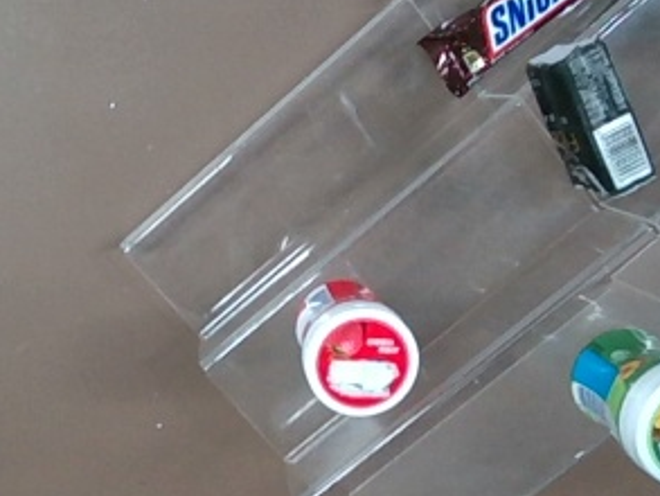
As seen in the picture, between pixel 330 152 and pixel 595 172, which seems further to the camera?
pixel 330 152

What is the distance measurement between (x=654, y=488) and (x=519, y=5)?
346 mm

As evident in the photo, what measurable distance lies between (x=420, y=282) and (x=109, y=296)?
0.652 ft

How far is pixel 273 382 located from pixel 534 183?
205 millimetres

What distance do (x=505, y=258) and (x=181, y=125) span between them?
221 millimetres

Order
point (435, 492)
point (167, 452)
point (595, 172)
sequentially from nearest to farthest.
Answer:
point (595, 172) → point (435, 492) → point (167, 452)

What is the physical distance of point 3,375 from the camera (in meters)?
0.560

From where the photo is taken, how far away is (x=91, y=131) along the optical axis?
543 millimetres

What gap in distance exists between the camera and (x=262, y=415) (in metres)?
0.554

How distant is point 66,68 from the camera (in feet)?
1.755

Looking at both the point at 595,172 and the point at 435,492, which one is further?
the point at 435,492

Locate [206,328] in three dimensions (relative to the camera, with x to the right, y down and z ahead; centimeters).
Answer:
(-7.8, 5.1, 56.2)

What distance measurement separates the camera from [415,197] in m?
0.567

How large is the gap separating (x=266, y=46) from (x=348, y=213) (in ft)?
0.364

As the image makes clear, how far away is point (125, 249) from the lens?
1.816 feet

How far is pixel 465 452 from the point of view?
528 millimetres

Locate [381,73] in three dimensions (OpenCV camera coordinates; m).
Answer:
(0.030, -0.103, 0.553)

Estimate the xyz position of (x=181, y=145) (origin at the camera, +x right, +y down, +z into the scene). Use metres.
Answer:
(-0.091, -0.062, 0.549)

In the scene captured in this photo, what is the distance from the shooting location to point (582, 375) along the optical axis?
1.417 ft

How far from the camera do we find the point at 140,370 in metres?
0.568

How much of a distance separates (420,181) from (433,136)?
0.093ft

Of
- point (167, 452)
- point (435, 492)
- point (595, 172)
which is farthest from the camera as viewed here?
point (167, 452)
